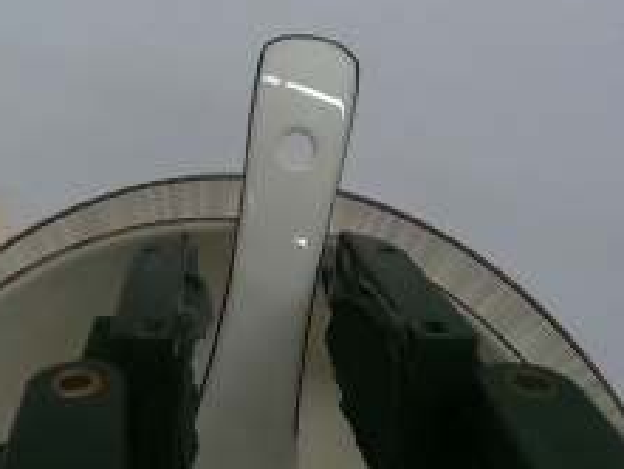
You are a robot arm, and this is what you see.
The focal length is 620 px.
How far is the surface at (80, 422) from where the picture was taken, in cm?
5.9 centimeters

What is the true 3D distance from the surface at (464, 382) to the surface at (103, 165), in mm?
150 millimeters

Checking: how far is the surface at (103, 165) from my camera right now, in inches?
7.6 inches

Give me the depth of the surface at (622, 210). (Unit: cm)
22.7 centimeters

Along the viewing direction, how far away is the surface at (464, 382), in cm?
7.6 centimeters

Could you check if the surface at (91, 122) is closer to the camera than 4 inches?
no

